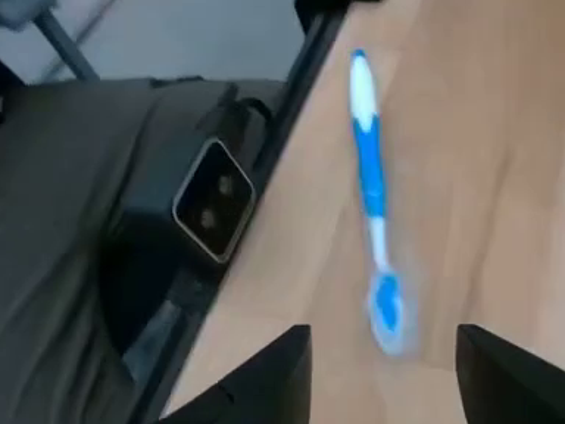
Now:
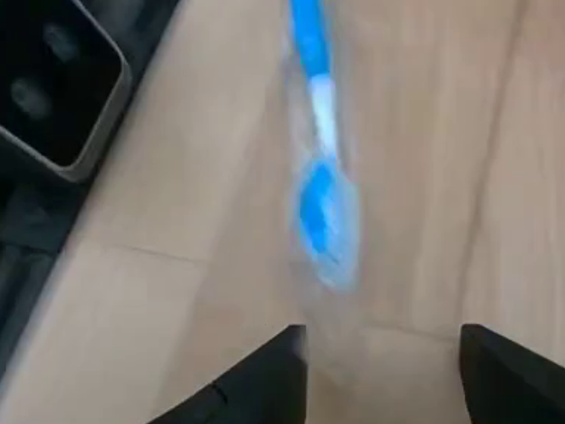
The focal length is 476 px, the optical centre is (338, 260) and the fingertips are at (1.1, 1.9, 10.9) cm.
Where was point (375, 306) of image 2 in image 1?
[409, 353]
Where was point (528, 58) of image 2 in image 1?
[509, 195]
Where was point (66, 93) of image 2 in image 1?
[224, 213]
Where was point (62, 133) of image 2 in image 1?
[219, 237]
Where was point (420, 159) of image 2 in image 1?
[438, 259]
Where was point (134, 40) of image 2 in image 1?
[256, 174]
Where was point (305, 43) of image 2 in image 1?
[369, 194]
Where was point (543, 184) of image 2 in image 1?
[516, 277]
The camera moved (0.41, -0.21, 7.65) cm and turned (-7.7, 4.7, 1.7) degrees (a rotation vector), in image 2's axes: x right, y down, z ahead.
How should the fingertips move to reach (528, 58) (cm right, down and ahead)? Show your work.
In image 1: (509, 195)
Lens distortion: small
Corrected for the turn = (509, 195) rotated by (7.7, -4.7, -1.7) degrees = (467, 126)
Parallax in y = 126 − 58 = 68 px
Pixels from centre = 126 − 260 = -134 px
Depth = (focal length × move down − pixels from centre × move ahead) ÷ parallax = (476 × (-0.21) − (-134) × 7.65) ÷ 68 = (-99.96 − (-1025.1)) ÷ 68 = 925.14 ÷ 68 = 13.6 cm
Right of the camera ≈ 5.6 cm
Down from the camera ≈ -5.9 cm
From the fingertips = (right, down, depth) − fingertips = (5.6, -5.9, 13.6) − (1.1, 1.9, 10.9) = (4.5, -7.8, 2.7) cm
Between the fingers? no
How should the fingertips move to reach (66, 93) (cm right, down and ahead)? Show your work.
In image 1: (224, 213)
Lens distortion: small
Corrected for the turn = (224, 213) rotated by (7.7, -4.7, -1.7) degrees = (176, 149)
Parallax in x = 176 − 66 = 110 px
Pixels from centre = 176 − 338 = -162 px
Depth = (focal length × move right − pixels from centre × move ahead) ÷ parallax = (476 × 0.41 − (-162) × 7.65) ÷ 110 = (195.16 − (-1239.3)) ÷ 110 = 1434.46 ÷ 110 = 13.0 cm
Right of the camera ≈ -7.5 cm
Down from the camera ≈ -4.7 cm
From the fingertips = (right, down, depth) − fingertips = (-7.5, -4.7, 13.0) − (1.1, 1.9, 10.9) = (-8.6, -6.6, 2.1) cm
Between the fingers? no
